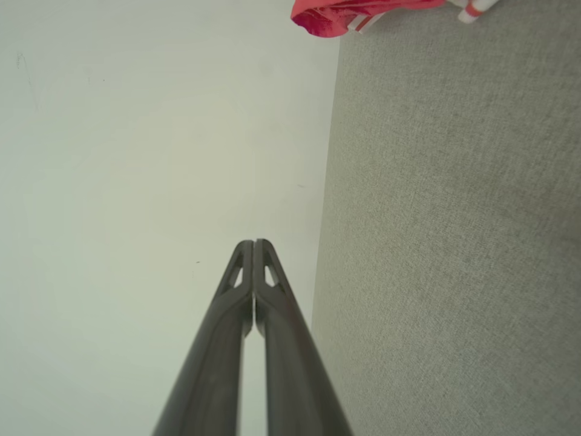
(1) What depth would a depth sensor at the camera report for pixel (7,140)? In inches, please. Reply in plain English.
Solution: From the lens, pixel (7,140) is about 14.1 inches away.
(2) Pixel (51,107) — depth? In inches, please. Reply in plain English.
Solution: From the lens, pixel (51,107) is about 14.0 inches away.
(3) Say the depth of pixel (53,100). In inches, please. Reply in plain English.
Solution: Measured from the camera, pixel (53,100) is 14.0 inches away.
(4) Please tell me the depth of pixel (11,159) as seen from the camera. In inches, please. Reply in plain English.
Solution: From the viewpoint of this photo, pixel (11,159) is 14.3 inches away.
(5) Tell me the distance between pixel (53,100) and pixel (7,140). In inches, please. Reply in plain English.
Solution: The 3D distance between pixel (53,100) and pixel (7,140) comes to 3.4 inches.
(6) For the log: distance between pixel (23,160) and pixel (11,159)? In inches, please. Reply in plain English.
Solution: The vector from pixel (23,160) to pixel (11,159) has a length of 0.7 inches.
